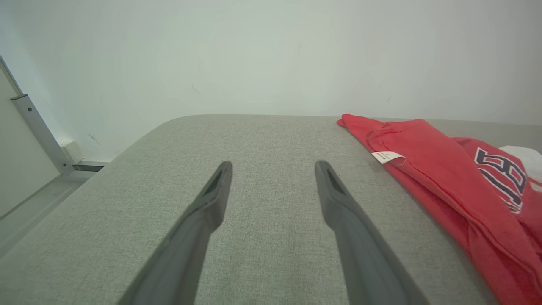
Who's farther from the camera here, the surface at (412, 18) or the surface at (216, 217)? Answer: the surface at (412, 18)
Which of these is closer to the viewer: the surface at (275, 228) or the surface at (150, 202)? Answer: the surface at (275, 228)
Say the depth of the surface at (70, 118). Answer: approx. 28.5 in
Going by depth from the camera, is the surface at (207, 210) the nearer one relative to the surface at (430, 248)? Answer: yep
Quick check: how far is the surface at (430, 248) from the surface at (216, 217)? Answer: approx. 8.5 in
